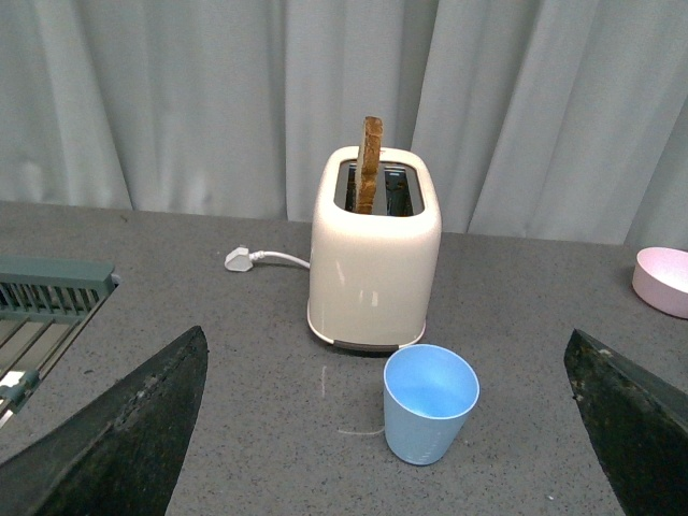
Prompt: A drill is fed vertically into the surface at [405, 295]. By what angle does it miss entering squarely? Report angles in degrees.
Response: about 88 deg

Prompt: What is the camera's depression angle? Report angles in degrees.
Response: about 33 deg

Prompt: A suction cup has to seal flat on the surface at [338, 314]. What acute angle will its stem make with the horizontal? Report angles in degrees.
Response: about 4 deg

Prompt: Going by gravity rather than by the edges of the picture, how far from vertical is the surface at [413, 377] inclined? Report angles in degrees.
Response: about 22 deg

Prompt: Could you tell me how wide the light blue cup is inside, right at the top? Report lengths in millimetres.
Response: about 74mm

